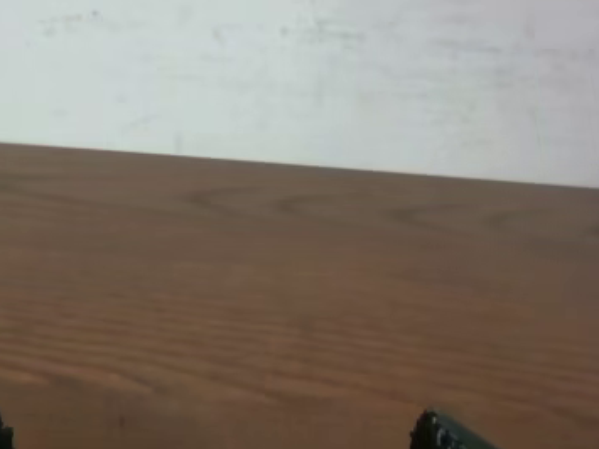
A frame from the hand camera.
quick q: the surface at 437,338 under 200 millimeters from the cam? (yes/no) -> no
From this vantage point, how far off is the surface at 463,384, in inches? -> 13.9 inches
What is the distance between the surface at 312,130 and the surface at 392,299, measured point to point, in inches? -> 9.5 inches
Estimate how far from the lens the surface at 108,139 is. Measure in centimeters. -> 57.2 centimeters
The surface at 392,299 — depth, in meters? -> 0.419 meters
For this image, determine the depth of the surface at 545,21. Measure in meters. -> 0.575 meters
